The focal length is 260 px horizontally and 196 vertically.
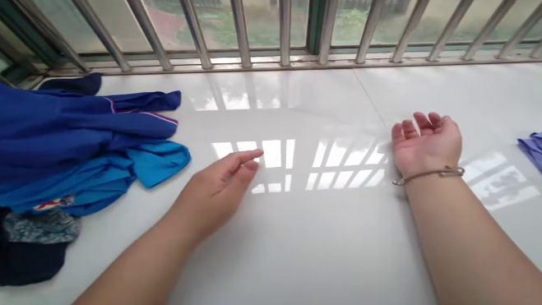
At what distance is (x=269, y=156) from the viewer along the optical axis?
119.4cm

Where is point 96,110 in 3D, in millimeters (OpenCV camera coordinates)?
(-265, -87, 400)

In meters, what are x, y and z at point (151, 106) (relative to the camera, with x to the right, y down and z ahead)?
(-0.240, -0.125, 0.520)

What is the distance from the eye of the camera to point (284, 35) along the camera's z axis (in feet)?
1.75

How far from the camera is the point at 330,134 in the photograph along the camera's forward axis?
1084 millimetres

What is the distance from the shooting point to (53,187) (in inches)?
14.56

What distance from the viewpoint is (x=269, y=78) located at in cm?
66.5

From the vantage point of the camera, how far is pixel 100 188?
0.41 m

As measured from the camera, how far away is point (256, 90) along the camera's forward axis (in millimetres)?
732

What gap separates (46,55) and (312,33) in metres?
0.68

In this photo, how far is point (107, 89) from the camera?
60.2cm

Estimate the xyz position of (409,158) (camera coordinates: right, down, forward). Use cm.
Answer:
(20.4, 1.2, 37.5)

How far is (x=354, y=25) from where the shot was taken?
3724 mm
